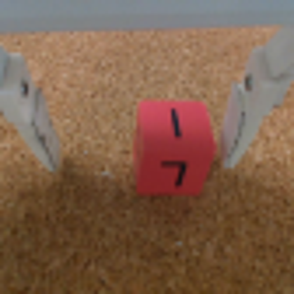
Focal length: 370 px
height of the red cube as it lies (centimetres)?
3.7 cm
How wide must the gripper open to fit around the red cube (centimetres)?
3.7 cm
